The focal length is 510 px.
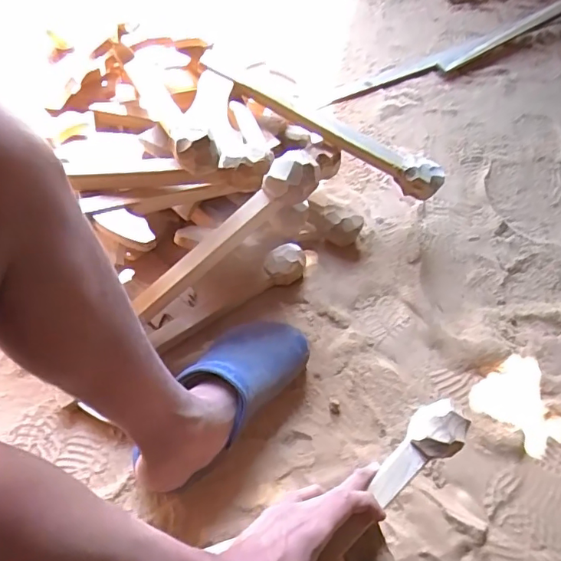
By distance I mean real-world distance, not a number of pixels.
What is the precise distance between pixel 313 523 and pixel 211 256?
326 millimetres

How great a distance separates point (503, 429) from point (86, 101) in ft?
2.49

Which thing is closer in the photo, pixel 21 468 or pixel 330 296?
pixel 21 468

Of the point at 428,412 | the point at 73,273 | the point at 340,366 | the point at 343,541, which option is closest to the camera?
the point at 73,273

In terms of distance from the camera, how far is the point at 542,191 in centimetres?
83.6

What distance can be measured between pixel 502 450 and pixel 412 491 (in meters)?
0.14

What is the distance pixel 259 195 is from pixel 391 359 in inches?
12.08

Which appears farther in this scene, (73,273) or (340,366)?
(340,366)

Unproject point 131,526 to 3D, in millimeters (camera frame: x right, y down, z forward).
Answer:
(-99, 164, 341)

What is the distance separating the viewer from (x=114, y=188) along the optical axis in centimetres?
62.4

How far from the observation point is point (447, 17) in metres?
1.02

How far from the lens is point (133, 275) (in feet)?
2.49

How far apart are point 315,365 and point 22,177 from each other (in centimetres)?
48.6

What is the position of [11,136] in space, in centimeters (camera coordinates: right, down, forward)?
(-14.7, -7.9, 27.9)

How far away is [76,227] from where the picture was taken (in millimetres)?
347

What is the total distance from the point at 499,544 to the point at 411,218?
1.528 ft

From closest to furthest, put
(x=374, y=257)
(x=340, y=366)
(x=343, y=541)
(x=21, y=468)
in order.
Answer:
(x=21, y=468)
(x=343, y=541)
(x=340, y=366)
(x=374, y=257)

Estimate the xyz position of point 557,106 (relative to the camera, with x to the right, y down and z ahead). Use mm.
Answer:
(491, -308, 907)

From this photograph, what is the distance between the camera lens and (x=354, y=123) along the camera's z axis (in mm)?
896

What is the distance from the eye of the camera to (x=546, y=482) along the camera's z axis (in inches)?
25.78

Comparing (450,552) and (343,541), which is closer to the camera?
(343,541)

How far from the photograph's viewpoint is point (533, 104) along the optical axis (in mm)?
914

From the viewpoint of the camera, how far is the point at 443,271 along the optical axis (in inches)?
30.72
